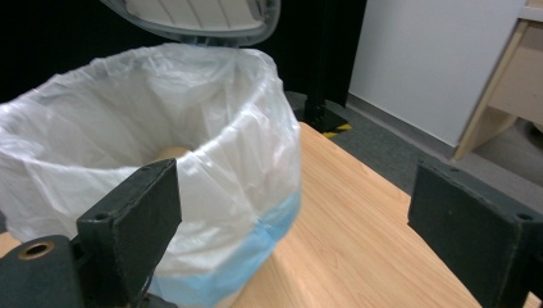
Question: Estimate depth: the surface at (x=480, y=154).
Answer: 146.1 centimeters.

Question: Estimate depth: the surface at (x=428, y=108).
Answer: 144.2 centimeters.

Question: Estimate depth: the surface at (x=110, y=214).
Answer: 6.1 centimeters.

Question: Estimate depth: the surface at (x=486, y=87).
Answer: 119.6 centimeters.

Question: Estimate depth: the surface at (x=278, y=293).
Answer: 33.7 centimeters.

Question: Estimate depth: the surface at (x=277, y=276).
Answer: 35.3 centimeters.

